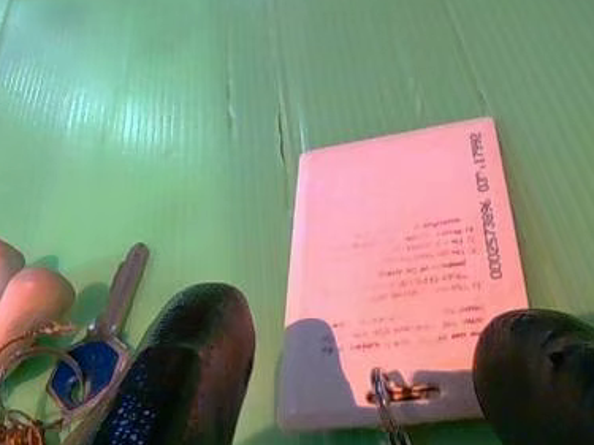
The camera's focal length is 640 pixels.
Q1. Depth reading at the white card located at column 401, row 270?
A1. 13.4 cm

Q2. What would you say the width of the white card located at column 401, row 270 is?
A2. 5.0 cm

